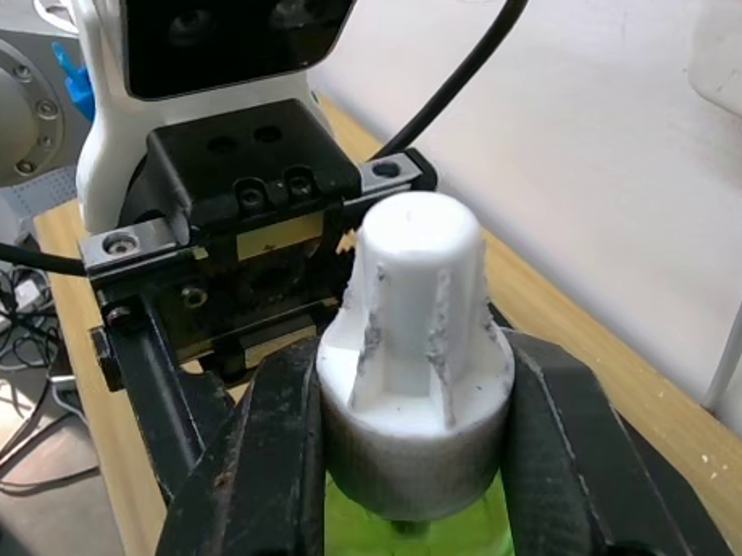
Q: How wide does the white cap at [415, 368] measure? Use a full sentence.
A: Side to side, the width of the white cap at [415, 368] is about 0.025m.
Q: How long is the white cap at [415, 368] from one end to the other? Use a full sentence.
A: Taking its longest dimension, the white cap at [415, 368] measures about 0.043m.
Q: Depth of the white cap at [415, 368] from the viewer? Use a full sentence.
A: In camera coordinates, the white cap at [415, 368] has a depth of 0.076m.
